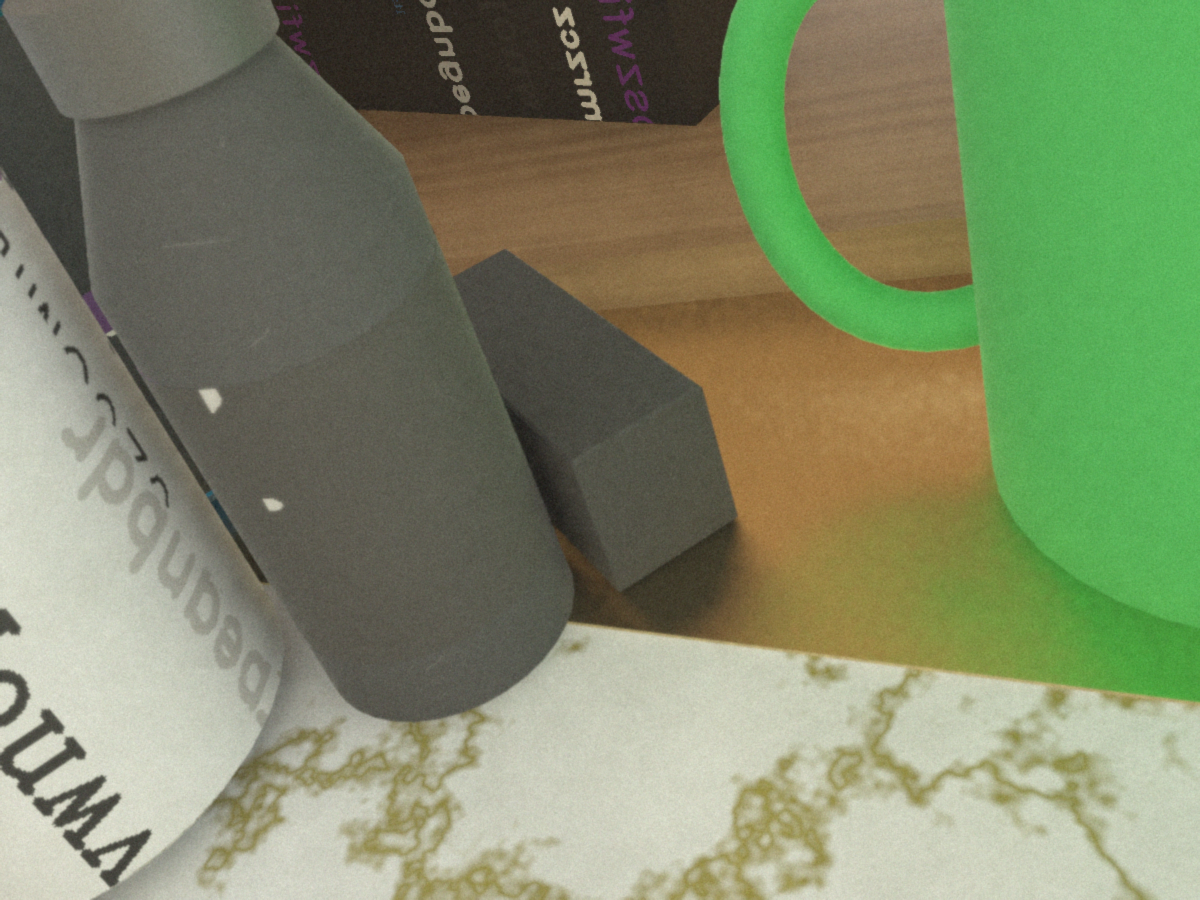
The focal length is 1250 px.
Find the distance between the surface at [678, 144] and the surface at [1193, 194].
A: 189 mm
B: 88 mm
A: 189 mm
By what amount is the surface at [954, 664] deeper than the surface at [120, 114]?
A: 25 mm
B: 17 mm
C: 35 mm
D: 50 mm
C: 35 mm
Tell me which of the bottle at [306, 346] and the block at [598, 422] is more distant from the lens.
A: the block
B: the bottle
A: the block
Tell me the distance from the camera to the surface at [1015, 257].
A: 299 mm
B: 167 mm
B: 167 mm
